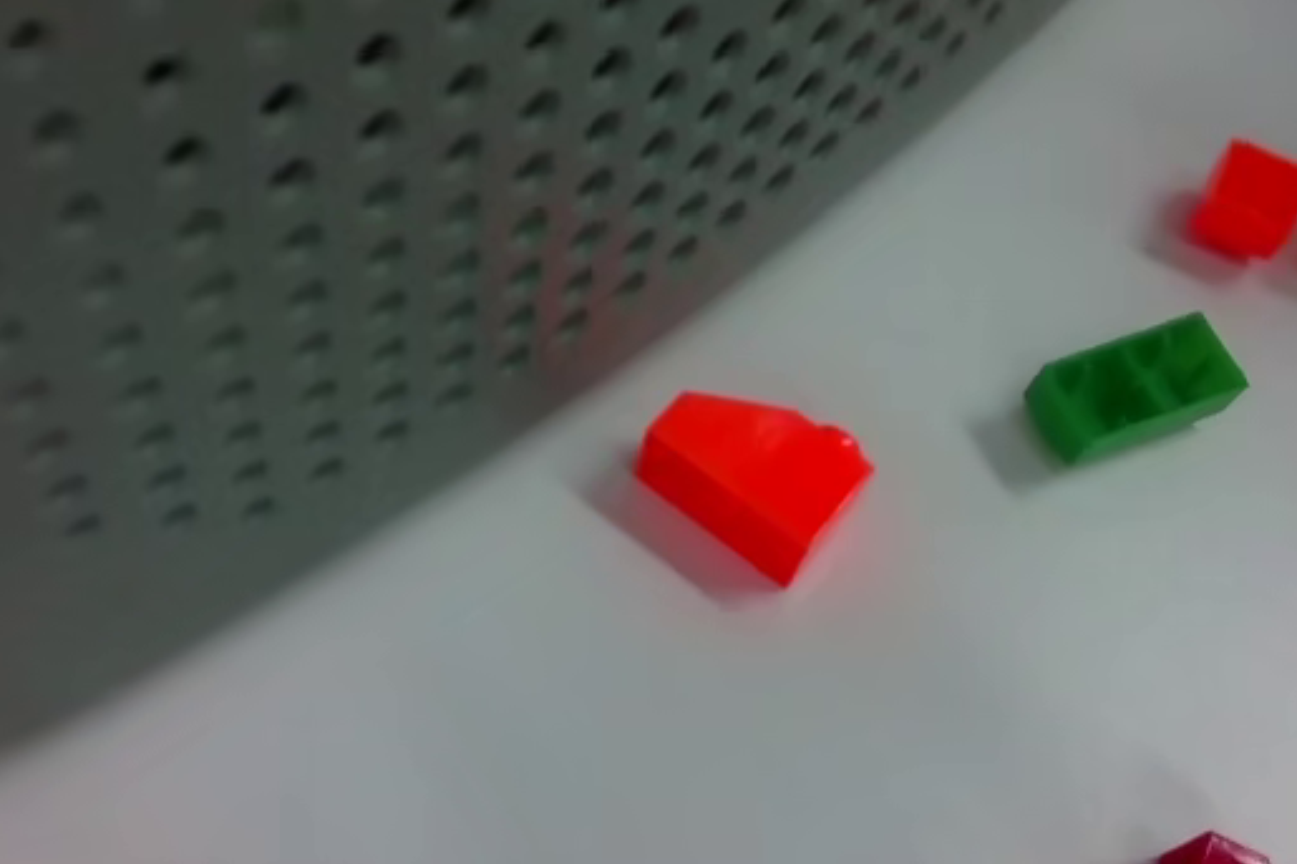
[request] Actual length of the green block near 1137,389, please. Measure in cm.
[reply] 3.4 cm end to end.
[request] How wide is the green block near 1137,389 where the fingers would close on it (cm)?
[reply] My estimate is 1.7 cm.
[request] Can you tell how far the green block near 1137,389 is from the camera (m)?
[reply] Estimated at 0.256 m.
